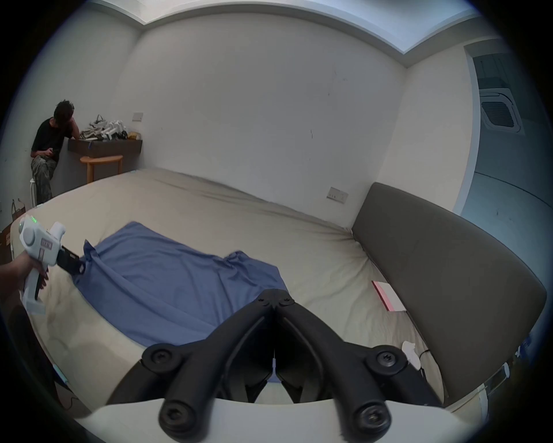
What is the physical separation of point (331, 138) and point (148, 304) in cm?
144.6

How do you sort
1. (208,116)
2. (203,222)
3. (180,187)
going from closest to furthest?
(203,222) < (180,187) < (208,116)

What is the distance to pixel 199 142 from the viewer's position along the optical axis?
3.954ft

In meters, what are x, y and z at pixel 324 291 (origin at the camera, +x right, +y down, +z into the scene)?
(0.183, 0.266, 0.570)

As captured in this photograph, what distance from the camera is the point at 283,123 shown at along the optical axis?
1.14 metres

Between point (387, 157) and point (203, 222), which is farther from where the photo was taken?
point (387, 157)

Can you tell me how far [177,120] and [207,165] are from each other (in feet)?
1.82

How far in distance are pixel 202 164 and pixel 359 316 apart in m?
1.49

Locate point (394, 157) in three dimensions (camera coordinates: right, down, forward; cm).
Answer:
(95.8, -51.9, 104.0)

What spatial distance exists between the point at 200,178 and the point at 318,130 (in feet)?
3.48

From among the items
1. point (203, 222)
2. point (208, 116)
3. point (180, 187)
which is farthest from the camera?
point (208, 116)

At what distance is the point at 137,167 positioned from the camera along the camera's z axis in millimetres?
1294

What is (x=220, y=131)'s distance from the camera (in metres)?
1.17

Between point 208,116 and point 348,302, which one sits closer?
point 348,302

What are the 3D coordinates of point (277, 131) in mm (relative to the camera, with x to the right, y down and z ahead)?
(5, -712, 1161)

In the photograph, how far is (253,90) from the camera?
1.04m

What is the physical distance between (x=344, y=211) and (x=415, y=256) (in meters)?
0.81

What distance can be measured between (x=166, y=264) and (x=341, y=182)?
4.334ft

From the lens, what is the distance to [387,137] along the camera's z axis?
1094 mm

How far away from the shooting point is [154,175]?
3.489 ft

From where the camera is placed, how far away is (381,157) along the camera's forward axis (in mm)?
1168

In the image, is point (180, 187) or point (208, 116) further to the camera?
point (208, 116)

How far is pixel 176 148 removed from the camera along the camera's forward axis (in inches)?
48.16
